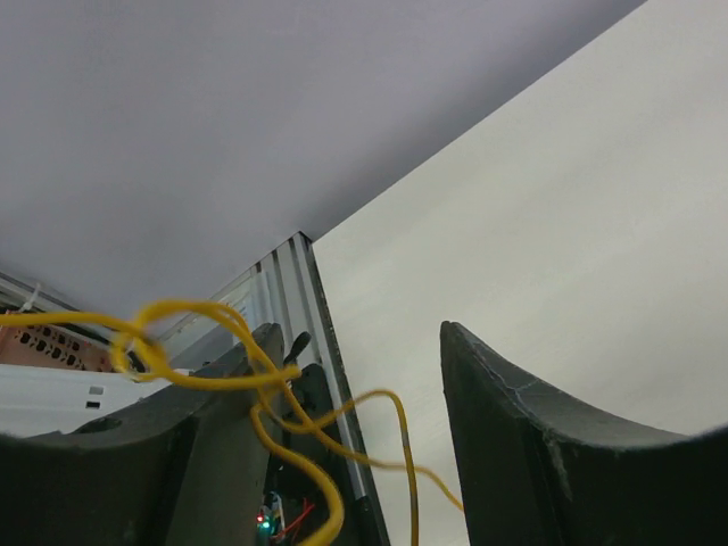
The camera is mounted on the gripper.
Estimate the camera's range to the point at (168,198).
585 millimetres
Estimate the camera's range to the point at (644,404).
326 millimetres
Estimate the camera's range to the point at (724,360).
313 millimetres
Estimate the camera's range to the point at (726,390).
304 millimetres
